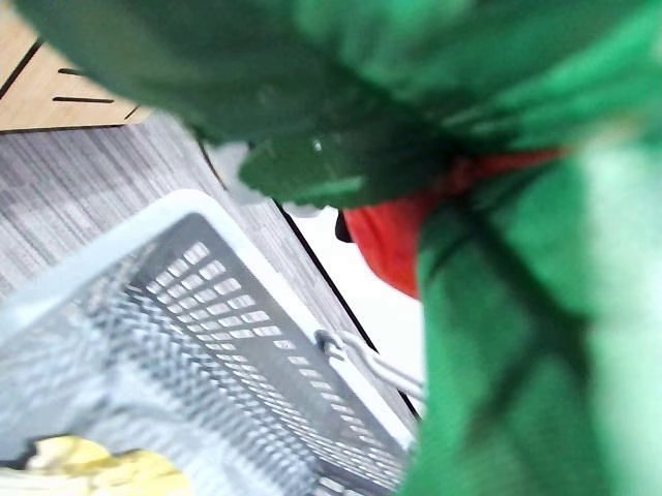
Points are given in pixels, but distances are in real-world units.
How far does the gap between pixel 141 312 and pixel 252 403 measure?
0.168 metres

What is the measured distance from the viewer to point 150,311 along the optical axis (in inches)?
12.95

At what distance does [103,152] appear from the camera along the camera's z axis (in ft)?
2.796

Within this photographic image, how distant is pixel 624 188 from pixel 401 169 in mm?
45

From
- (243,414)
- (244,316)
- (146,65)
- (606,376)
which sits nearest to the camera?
(606,376)

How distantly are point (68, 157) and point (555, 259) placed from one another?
1009mm

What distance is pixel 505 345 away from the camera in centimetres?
6.0

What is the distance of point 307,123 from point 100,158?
3.333 feet

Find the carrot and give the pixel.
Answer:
[398,233]

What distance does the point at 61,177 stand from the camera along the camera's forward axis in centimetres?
71.5

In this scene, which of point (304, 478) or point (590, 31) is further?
point (304, 478)

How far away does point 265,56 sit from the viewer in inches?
2.50

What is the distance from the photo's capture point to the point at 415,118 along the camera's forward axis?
0.208ft

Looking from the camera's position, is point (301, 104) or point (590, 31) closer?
point (590, 31)

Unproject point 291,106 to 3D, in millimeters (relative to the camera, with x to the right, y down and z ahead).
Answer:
(-12, -36, 76)

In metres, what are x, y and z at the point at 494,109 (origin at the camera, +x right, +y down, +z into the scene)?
(0.032, -0.031, 0.065)

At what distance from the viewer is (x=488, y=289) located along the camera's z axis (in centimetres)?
7.2

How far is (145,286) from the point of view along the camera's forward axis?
312 mm
